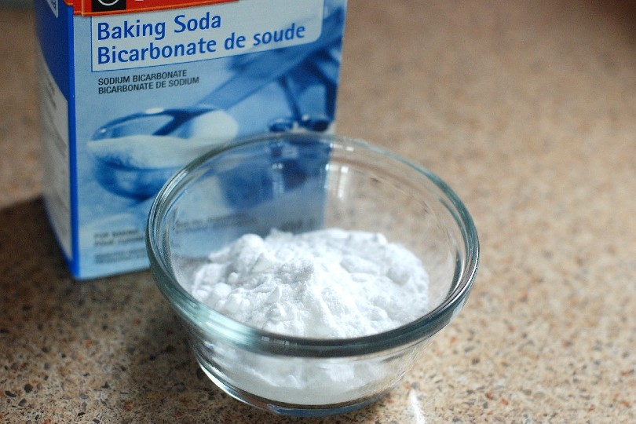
Pick the farther one: pixel x=562, y=103 or the bowl rim. pixel x=562, y=103
How far back from the lens is the bowl base in centimetres? Just the number. 34.7
Compute the depth of the clear glass bowl located at x=302, y=206 in camera coordinates. I need it in centimetres. Just the number. 41.1
